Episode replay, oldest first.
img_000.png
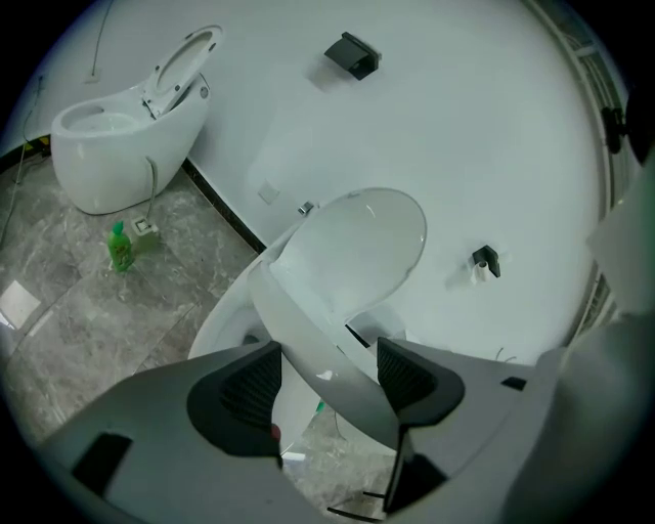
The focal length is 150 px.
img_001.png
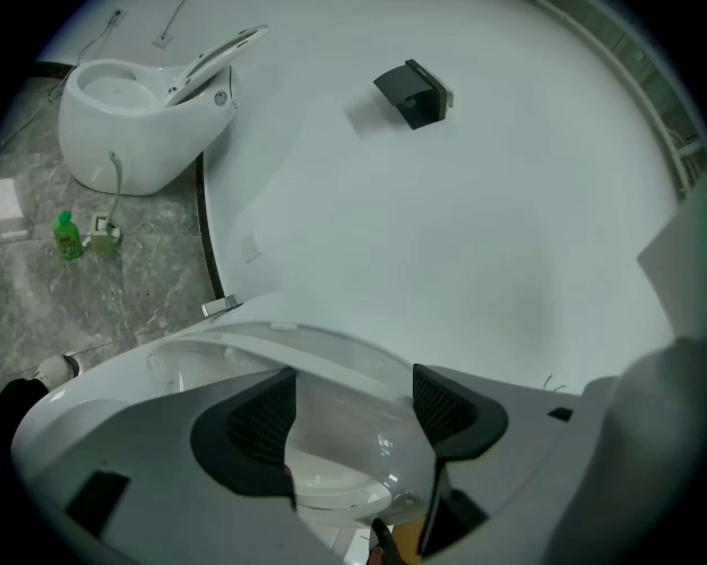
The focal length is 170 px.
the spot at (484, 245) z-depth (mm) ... 344
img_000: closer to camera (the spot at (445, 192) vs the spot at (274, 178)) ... spot at (445, 192)
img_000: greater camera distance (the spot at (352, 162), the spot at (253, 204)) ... spot at (253, 204)
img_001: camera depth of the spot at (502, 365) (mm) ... 350
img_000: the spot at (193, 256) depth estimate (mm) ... 603
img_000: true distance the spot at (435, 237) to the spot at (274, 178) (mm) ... 830
